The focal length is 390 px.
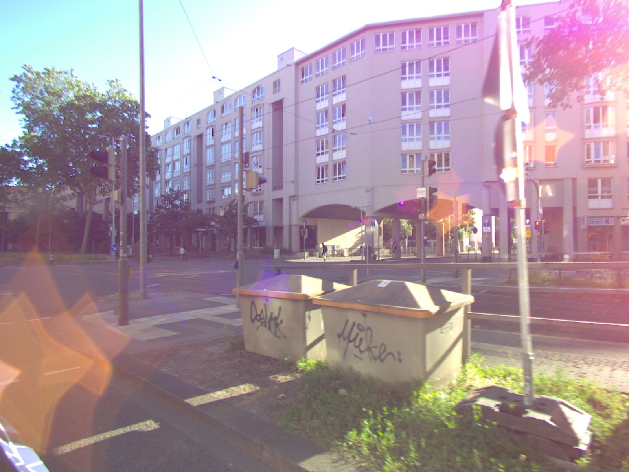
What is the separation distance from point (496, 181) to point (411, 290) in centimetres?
2426

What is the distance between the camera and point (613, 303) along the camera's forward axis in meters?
9.37

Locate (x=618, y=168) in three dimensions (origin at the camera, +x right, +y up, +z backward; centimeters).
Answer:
(2366, 506, -3052)

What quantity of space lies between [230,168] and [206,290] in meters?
40.3

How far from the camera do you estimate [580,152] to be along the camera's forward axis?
3113 centimetres

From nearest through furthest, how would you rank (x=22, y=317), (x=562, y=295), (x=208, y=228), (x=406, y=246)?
(x=22, y=317)
(x=562, y=295)
(x=208, y=228)
(x=406, y=246)

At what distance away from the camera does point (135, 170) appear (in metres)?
40.2

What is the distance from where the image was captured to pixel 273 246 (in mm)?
44763

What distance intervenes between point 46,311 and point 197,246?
38.9 meters

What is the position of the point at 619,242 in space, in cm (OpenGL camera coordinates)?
(2357, -49, -3039)

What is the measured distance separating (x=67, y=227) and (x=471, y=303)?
78587 mm

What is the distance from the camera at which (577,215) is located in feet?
102

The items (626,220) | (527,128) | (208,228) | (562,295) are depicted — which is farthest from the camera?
(208,228)

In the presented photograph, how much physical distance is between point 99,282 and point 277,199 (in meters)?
29.4

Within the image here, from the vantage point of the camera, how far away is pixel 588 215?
30.9 meters

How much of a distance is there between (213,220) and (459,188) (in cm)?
2745

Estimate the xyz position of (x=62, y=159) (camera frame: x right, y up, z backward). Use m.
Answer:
(-24.10, 7.13, -37.42)

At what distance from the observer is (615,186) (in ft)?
100

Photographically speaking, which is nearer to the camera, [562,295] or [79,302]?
[79,302]

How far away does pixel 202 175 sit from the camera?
5884 cm

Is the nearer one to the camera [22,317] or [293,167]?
[22,317]

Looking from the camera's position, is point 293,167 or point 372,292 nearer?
point 372,292

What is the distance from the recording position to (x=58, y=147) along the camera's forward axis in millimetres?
37339
